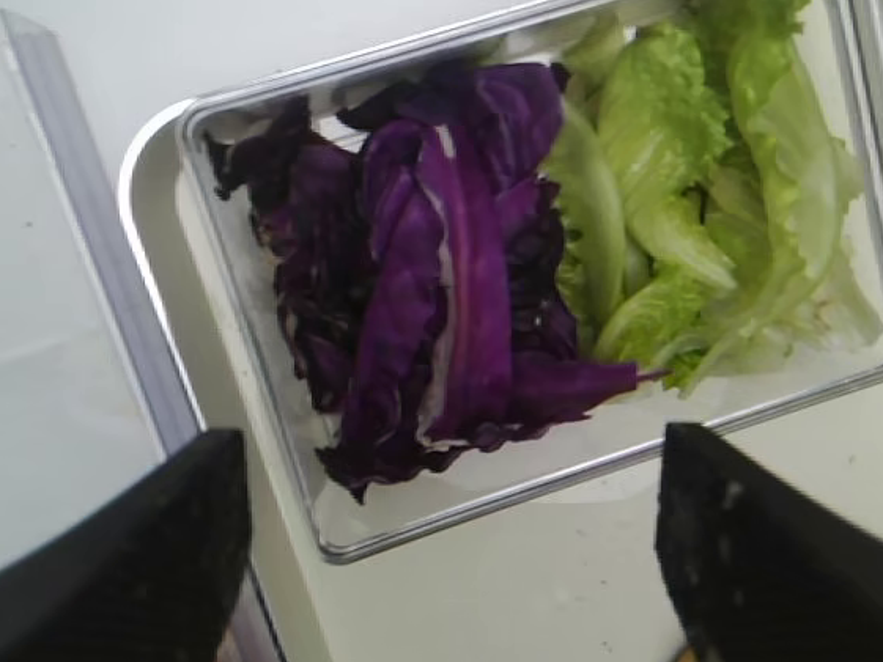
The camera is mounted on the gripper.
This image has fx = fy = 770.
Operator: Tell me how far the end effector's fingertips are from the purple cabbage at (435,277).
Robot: about 11.4 cm
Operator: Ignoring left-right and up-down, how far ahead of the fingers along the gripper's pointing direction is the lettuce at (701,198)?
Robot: about 13.3 cm
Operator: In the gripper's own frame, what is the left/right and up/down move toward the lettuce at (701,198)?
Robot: 7.9 cm right; 1.3 cm up
